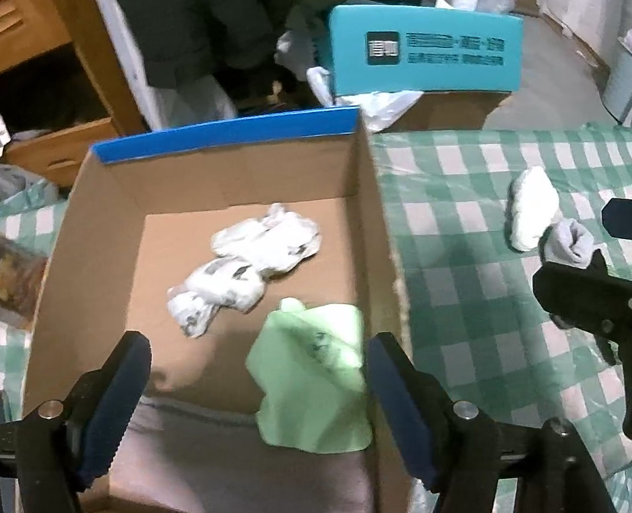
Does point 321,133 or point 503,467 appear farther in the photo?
point 321,133

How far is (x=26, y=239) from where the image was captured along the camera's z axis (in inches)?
13.11

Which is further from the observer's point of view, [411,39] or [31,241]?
[411,39]

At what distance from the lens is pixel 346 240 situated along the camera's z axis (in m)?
0.319

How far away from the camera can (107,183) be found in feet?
0.901

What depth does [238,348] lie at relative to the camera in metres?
0.285

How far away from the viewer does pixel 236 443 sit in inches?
8.28

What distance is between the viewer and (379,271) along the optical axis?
0.228m

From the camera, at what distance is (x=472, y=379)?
26.9 centimetres

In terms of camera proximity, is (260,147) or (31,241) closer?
(260,147)

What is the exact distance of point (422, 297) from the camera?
0.298 meters

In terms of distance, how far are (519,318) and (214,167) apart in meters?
0.306

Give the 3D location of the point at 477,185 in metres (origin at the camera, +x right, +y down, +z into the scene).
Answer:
(0.176, -0.073, 0.360)

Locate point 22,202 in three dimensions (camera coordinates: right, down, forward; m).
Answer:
(-0.462, -0.084, 0.433)

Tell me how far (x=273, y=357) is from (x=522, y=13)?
6.629 ft

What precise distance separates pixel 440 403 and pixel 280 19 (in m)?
0.587

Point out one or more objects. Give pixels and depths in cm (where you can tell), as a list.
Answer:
- grey sock (259, 480): 18.7 cm
- open cardboard box (379, 232)
- light green cloth (313, 380): 23.0 cm

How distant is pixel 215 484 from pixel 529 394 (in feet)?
0.855
